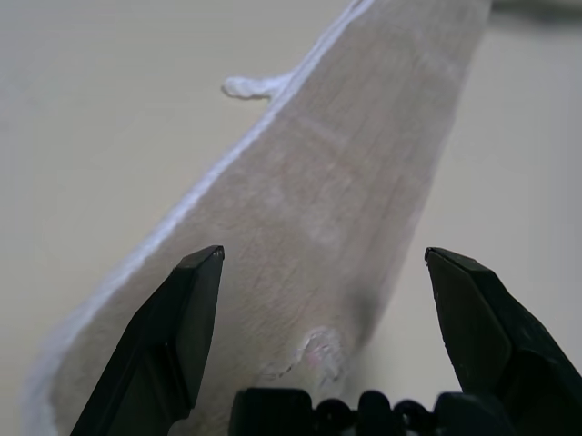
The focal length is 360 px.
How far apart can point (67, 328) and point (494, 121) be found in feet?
1.047

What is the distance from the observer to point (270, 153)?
23.3cm

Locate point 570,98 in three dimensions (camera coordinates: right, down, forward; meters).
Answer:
(0.247, -0.108, 0.313)

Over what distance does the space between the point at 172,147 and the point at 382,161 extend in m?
0.137

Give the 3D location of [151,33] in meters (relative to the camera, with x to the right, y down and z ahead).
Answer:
(-0.117, -0.158, 0.299)

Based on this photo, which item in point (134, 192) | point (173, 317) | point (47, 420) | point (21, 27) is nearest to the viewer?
point (173, 317)

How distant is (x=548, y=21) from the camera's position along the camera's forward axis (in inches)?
15.34

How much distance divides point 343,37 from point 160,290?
0.307 metres

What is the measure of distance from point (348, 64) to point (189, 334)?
0.276 metres

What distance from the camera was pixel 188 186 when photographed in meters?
0.216

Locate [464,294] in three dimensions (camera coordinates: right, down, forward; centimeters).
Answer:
(4.6, 2.0, 9.4)

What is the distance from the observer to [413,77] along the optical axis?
29.9 centimetres

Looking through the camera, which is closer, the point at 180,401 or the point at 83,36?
the point at 180,401

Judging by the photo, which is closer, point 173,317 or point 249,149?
point 173,317

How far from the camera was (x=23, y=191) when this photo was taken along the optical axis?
0.203m

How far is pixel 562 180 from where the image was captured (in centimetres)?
25.7

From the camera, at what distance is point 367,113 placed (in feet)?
0.858

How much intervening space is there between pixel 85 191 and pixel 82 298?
0.067 metres

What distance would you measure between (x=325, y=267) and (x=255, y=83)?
163mm

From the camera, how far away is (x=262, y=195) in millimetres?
212

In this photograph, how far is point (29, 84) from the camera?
251 mm

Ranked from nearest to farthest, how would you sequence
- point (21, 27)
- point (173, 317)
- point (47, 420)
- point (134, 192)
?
1. point (173, 317)
2. point (47, 420)
3. point (134, 192)
4. point (21, 27)

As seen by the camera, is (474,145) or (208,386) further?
(474,145)
